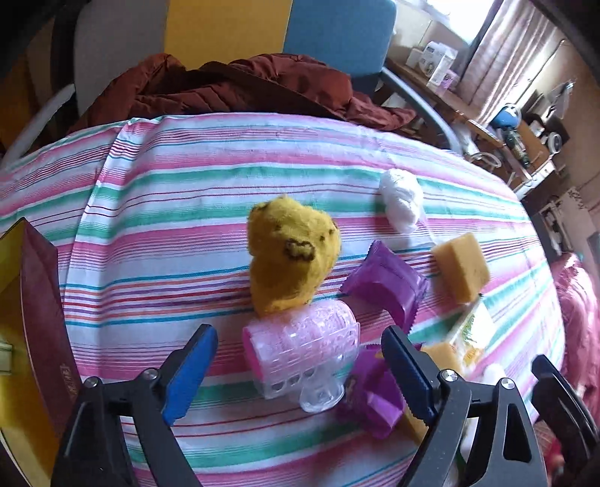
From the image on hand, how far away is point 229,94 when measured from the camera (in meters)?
0.28

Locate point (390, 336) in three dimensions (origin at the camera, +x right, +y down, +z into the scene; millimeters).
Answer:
(45, 36, 102)

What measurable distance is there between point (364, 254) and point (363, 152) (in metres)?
0.15

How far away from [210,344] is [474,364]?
0.23 meters

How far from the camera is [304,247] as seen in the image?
107mm

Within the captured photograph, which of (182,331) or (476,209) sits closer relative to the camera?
(182,331)

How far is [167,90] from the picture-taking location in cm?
27.4

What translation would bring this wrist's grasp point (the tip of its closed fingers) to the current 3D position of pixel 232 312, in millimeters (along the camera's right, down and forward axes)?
(-44, -1, 18)

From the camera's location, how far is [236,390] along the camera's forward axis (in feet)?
0.42

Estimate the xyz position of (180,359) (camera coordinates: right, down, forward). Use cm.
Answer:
(-4.7, 3.9, 7.8)

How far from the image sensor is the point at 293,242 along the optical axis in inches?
4.23

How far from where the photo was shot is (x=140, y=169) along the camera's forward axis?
179 mm

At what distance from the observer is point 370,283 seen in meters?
0.16

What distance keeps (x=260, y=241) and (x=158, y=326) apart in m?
0.09

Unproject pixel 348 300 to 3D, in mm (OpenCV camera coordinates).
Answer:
(39, 30, 174)

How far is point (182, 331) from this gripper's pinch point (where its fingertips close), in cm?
7.7

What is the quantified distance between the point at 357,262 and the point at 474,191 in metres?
0.33

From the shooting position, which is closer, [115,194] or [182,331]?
[182,331]

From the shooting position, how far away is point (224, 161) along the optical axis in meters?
0.20

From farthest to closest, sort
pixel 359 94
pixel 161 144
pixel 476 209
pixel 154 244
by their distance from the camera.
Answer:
pixel 359 94 → pixel 476 209 → pixel 161 144 → pixel 154 244

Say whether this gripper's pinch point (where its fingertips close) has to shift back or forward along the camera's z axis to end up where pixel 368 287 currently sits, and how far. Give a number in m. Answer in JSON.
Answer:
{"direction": "forward", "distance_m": 0.034}

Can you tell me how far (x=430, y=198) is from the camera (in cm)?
26.2

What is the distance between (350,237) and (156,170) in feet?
0.64

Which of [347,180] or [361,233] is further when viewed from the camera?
[347,180]

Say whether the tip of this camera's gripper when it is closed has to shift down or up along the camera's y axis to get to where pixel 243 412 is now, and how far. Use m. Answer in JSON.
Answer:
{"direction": "down", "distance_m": 0.061}

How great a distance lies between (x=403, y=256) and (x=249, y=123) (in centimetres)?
23.1

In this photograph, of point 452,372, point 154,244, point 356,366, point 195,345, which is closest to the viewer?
point 452,372
